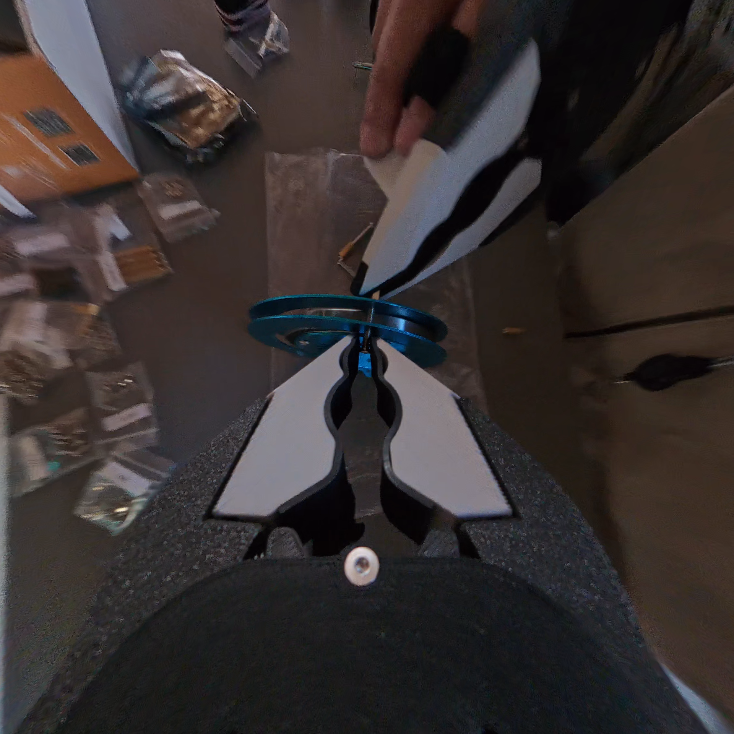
Give me the range from the camera to the table seen at (206,317). (in centimeters) Roughly is fine. Spell it out. twenty-four centimetres
Give me the range from the camera to the blue metal wheel seen at (317,332). (in centimeters) Roughly is fine. Spell it out. sixteen centimetres
Give me the range from the camera to the orange-and-white box seen at (59,131). (in centimeters) Roughly is fine. Spell it out. twenty centimetres
Give me the range from the camera to the thin pin seen at (369,317). (in centimeters) Roughly is fine. Spell it out. fourteen centimetres
Give me the range from the camera to the spot at (302,513). (in centimeters) Roughly is fine. Spell it out. seven centimetres
Give me the range from the camera to the spot at (649,148). (in centimeters) Roughly is fine. Spell it out. twenty-six centimetres
